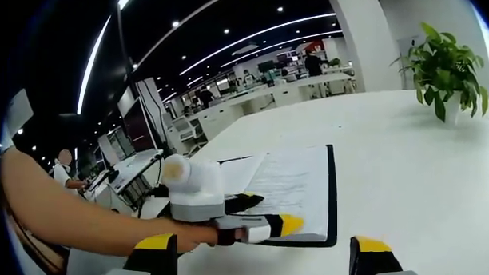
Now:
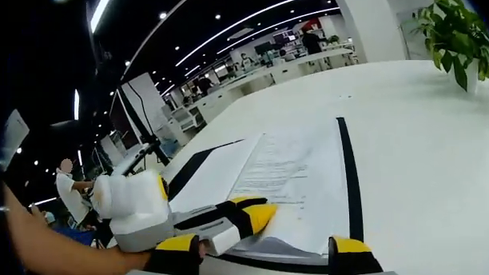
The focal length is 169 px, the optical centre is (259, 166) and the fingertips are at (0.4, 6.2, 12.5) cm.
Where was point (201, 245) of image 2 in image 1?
[239, 231]
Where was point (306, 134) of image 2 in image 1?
[301, 157]
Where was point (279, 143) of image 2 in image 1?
[279, 162]
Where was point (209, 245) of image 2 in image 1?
[245, 233]
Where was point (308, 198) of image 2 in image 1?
[302, 207]
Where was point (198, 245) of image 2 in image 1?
[235, 230]
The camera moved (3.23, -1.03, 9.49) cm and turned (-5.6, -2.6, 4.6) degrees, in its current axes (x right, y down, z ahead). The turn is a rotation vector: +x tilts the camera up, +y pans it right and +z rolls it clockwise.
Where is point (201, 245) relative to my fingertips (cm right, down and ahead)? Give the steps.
In image 1: (239, 231)
Lens distortion: too large to triangulate
Estimated depth: about 13.6 cm
Right of the camera: about -5.3 cm
Down from the camera: about 7.1 cm
Offset = (right, down, depth) - fingertips = (-5.3, 7.1, 13.6) - (0.4, 6.2, 12.5) = (-5.7, 0.9, 1.1) cm
Between the fingers? no
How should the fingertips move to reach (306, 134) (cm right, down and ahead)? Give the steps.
In image 1: (301, 157)
Lens distortion: small
Corrected for the turn = (301, 157) rotated by (5.6, 2.6, -4.6) degrees = (308, 136)
Parallax in x = 308 - 306 = 2 px, too small to triangulate
Estimated depth: about 32.6 cm
Right of the camera: about 9.3 cm
Down from the camera: about -6.4 cm
Offset = (right, down, depth) - fingertips = (9.3, -6.4, 32.6) - (0.4, 6.2, 12.5) = (8.9, -12.6, 20.1) cm
Between the fingers? no
